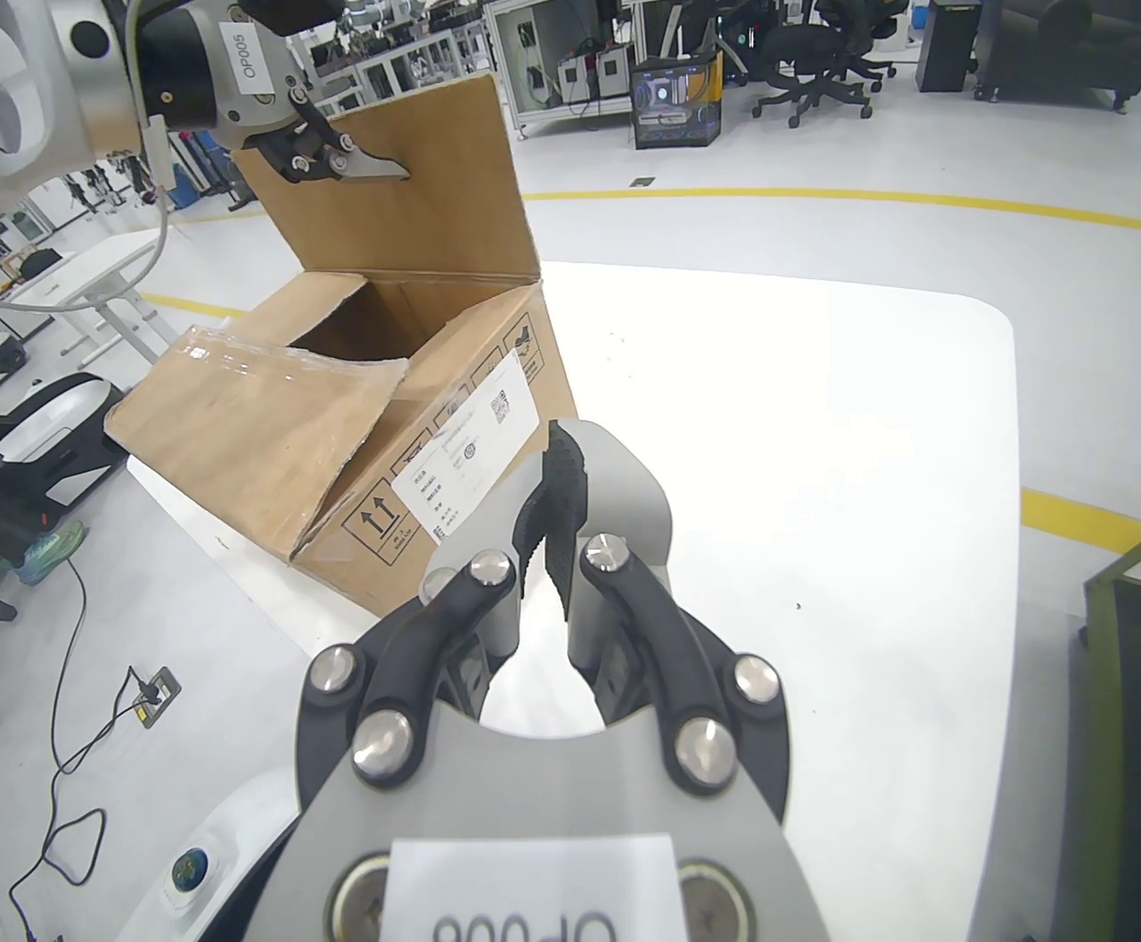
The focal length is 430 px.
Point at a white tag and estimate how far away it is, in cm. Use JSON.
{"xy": [247, 63], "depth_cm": 21.1}
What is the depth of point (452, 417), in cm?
26.6
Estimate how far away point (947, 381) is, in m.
0.354
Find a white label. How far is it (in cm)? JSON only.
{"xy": [471, 448], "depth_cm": 28.8}
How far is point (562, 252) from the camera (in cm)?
200.3
